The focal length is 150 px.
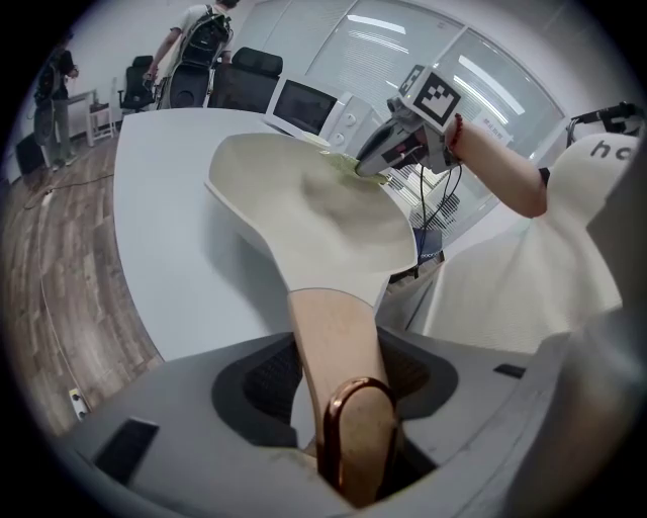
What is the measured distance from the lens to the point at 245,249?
0.583ft

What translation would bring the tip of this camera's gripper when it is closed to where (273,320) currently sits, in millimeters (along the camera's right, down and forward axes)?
(-72, 17, 39)

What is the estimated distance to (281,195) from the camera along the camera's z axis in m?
0.261

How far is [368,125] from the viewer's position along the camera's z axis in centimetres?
45.6

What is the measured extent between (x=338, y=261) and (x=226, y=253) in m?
0.156

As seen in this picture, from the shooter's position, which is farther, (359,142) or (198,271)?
(359,142)

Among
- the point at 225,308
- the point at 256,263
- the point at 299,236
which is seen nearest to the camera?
the point at 225,308

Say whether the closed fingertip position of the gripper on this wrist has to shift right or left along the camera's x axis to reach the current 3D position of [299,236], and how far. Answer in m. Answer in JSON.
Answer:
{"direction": "left", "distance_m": 0.061}

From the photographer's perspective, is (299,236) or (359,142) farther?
(359,142)

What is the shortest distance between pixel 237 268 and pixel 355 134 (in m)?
0.551

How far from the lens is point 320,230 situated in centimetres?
26.7

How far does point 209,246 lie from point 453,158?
0.382 meters

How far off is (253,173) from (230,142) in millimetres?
64

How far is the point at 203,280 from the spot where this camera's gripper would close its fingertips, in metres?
0.150

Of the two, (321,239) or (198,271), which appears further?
(321,239)

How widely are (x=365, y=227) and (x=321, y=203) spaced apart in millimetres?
101

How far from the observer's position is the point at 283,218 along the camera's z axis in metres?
0.240

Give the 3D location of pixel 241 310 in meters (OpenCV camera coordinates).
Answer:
(-0.095, 0.057, 0.137)

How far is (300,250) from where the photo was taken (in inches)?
8.45

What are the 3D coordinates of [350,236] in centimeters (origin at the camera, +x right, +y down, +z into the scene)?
(3.1, -3.4, 28.0)

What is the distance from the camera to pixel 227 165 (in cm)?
15.5

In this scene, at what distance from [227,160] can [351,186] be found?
0.217 meters

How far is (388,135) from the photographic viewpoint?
211mm

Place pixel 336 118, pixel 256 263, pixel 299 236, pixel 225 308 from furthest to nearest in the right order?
pixel 336 118 > pixel 299 236 > pixel 256 263 > pixel 225 308

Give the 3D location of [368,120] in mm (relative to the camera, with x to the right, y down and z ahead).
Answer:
(123, -472, 429)

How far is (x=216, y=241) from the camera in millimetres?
163
